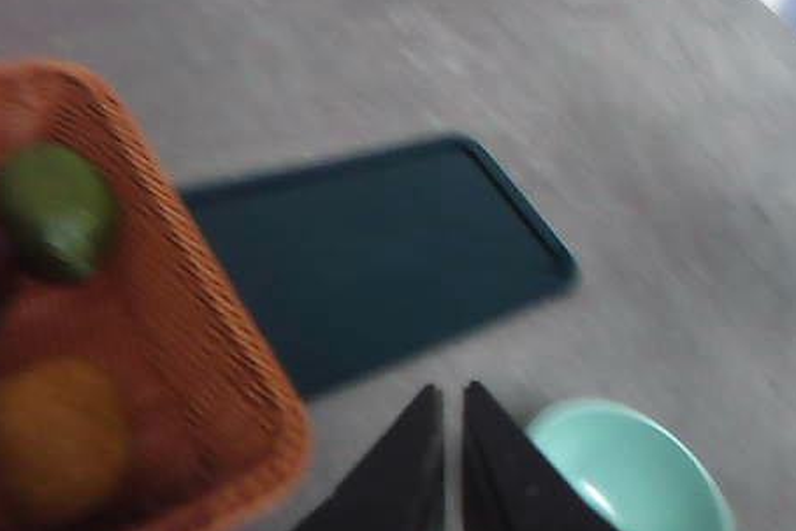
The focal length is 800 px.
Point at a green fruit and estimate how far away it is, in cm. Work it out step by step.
Pixel: (51, 197)
Edges: (22, 150), (93, 271)
Span in pixels = sqrt((93 - 22)**2 + (271 - 150)**2) = 140 px
Actual span ~ 7.2 cm
Depth = focal length * actual span / span in pixels = 800 * 7.2 / 140 = 41.1 cm
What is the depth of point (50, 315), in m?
0.41
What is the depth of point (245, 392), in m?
0.37
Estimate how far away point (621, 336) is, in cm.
55.5
